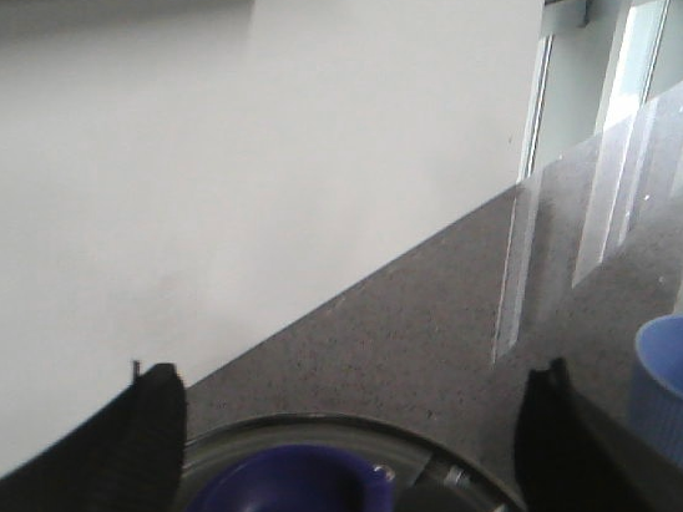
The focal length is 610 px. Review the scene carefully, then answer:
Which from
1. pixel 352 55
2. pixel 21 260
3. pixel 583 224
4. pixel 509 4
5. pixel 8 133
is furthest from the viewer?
pixel 583 224

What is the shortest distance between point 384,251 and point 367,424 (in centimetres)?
36.2

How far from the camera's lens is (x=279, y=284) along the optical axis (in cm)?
50.2

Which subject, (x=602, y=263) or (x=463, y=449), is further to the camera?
(x=602, y=263)

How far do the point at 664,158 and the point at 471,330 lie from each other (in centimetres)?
50.3

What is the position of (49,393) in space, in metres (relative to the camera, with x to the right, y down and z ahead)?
(-0.173, 0.081, 0.375)

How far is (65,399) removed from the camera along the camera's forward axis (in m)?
0.385

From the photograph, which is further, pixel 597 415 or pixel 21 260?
pixel 21 260

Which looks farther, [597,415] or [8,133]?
[8,133]

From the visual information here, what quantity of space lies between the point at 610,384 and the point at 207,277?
1.049 ft

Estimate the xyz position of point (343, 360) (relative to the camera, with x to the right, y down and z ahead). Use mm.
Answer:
(2, 85, 502)

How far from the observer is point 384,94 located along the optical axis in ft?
1.662

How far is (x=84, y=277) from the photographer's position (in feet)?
1.184

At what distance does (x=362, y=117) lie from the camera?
0.496 metres

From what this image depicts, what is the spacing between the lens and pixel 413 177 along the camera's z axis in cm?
59.2

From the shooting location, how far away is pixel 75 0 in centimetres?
29.5

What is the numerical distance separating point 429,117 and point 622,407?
0.973 feet

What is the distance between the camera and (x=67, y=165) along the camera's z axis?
326mm

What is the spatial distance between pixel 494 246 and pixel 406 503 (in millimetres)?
466

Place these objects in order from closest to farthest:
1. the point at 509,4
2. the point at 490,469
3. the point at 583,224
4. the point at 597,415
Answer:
the point at 597,415, the point at 490,469, the point at 509,4, the point at 583,224

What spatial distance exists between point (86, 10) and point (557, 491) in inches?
11.76

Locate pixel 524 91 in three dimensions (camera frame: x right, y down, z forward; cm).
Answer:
(21.1, -19.0, 70.1)

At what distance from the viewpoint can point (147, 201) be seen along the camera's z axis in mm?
372
